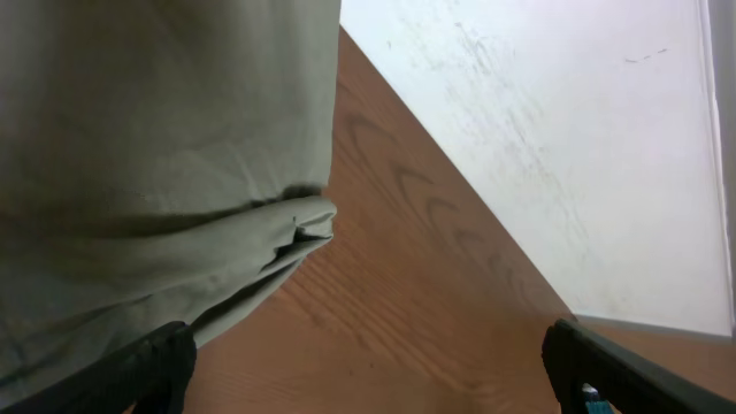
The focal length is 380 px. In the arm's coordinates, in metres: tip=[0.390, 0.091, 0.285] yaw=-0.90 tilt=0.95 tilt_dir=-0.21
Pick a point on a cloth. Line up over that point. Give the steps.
Cloth: pixel (167, 96)
Going straight down, the gripper lands at: (166, 287)
Error right in the picture ≈ -0.001 m
Error up in the picture ≈ 0.104 m
Picture right, in the arm's axes = (cos(yaw), sin(yaw)) = (cos(-0.90), sin(-0.90)) = (0.622, -0.783)
Picture up, in the arm's axes = (-sin(yaw), cos(yaw)) = (0.783, 0.622)
Move = error right · picture right + error up · picture up = -0.001 · (0.622, -0.783) + 0.104 · (0.783, 0.622) = (0.081, 0.065) m
New position = tip + move = (0.390, 0.091) + (0.081, 0.065) = (0.471, 0.156) m
Distance to move = √(0.081² + 0.065²) = 0.104 m
Lined up to begin with (within 0.02 m)? 0.104 ≥ 0.02, so no
